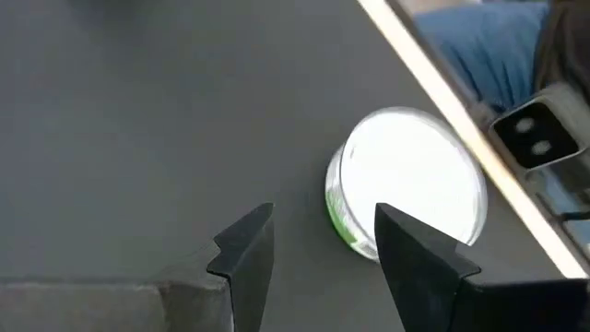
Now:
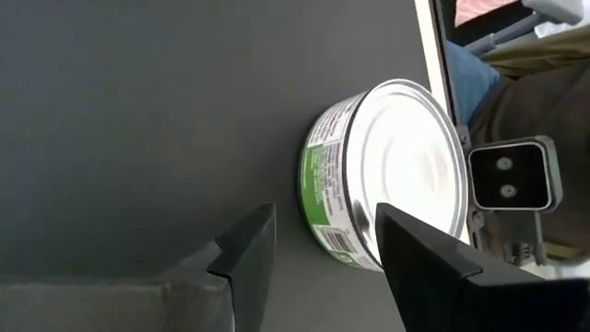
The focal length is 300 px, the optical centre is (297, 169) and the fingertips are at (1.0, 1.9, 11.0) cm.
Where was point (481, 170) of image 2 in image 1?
[508, 136]
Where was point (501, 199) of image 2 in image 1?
[540, 156]
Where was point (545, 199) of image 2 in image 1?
[576, 145]
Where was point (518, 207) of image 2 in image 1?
[559, 158]
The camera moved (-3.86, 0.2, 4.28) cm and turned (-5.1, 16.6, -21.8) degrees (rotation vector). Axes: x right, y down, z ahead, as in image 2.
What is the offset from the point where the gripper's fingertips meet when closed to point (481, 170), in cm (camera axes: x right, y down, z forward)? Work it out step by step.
Match in image 1: (508, 136)
Lens distortion: small
Without the rotation = (508, 136) rotated by (5.1, -16.6, 21.8) degrees = (402, 171)
Disparity in x = 402 - 481 = -79 px
Pixels from centre = 402 - 297 = 105 px
Depth = (focal length * move right - pixels from centre * move ahead) / disparity = (300 * (-3.86) - 105 * 4.28) / (-79) = (-1158 - 449.4) / (-79) = -1607.4 / (-79) = 20.3 cm
Right of the camera: about 12.6 cm
Down from the camera: about 0.1 cm
From the fingertips = (right, down, depth) - fingertips = (12.6, 0.1, 20.3) - (1.0, 1.9, 11.0) = (11.6, -1.8, 9.3) cm
Between the fingers? no
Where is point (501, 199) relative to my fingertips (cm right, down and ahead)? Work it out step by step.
Match in image 1: (540, 156)
Lens distortion: small
Without the rotation = (540, 156) rotated by (5.1, -16.6, 21.8) degrees = (416, 196)
Disparity in x = 416 - 501 = -85 px
Pixels from centre = 416 - 297 = 119 px
Depth = (focal length * move right - pixels from centre * move ahead) / disparity = (300 * (-3.86) - 119 * 4.28) / (-85) = (-1158 - 509.32) / (-85) = -1667.32 / (-85) = 19.6 cm
Right of the camera: about 13.6 cm
Down from the camera: about 2.0 cm
From the fingertips = (right, down, depth) - fingertips = (13.6, 2.0, 19.6) - (1.0, 1.9, 11.0) = (12.6, 0.1, 8.6) cm
Between the fingers? no
